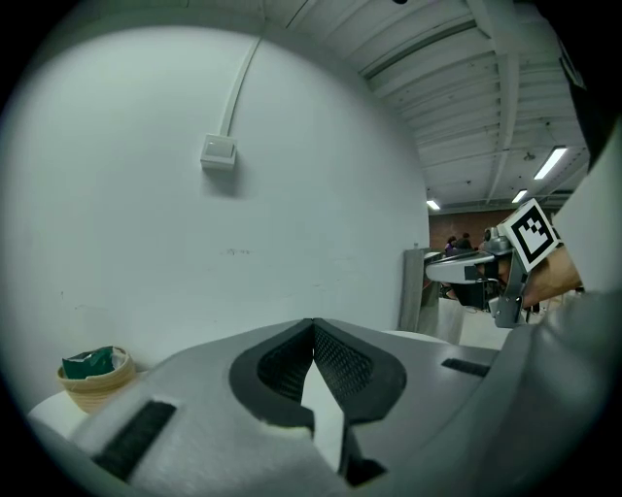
Operator: is the camera less than 150 mm away from pixel (186, 257)
Robot: no
Operator: At what distance from the camera does pixel (232, 326) appear? In mm, please.
Robot: 367 mm
Operator: Can you see the white wall?
Robot: yes
